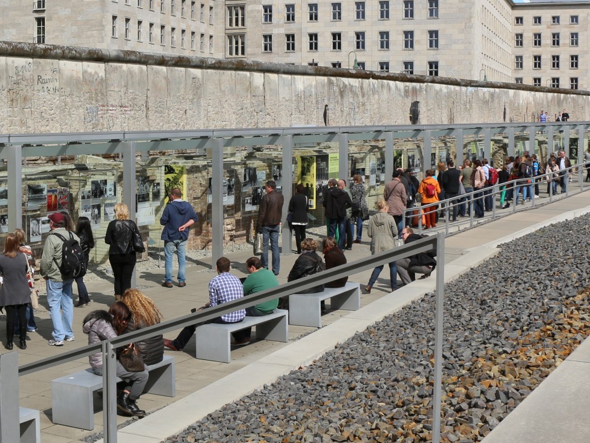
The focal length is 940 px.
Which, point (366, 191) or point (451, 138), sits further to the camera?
point (451, 138)

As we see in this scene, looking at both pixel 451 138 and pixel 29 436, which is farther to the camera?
pixel 451 138

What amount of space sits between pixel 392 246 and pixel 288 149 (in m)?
3.41

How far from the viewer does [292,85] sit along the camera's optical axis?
81.2 ft

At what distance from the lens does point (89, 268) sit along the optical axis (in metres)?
14.7

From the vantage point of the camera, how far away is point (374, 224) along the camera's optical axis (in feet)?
46.4

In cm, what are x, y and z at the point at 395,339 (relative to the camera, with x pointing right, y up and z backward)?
(73, -86, -715)

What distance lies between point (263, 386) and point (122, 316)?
2558 millimetres

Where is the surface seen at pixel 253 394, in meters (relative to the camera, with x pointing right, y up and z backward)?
(-0.23, -0.95, -5.27)

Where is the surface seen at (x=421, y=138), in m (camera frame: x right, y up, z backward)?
(2.93, 1.94, -22.31)

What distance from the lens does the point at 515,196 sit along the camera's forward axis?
854 inches

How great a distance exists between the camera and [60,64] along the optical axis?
54.7ft

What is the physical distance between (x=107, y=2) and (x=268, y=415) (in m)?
63.8

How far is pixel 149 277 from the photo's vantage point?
14.9 m

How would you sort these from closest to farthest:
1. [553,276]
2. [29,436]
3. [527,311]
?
[29,436] < [527,311] < [553,276]

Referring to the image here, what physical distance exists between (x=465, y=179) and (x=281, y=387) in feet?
61.0

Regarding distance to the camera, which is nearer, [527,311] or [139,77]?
[527,311]

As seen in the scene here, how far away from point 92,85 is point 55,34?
168 ft

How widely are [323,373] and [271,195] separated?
9414 millimetres

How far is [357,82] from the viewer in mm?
28946

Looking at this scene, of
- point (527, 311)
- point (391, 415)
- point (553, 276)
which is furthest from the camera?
point (553, 276)

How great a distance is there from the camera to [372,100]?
29814mm

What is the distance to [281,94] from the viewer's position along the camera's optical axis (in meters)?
24.2
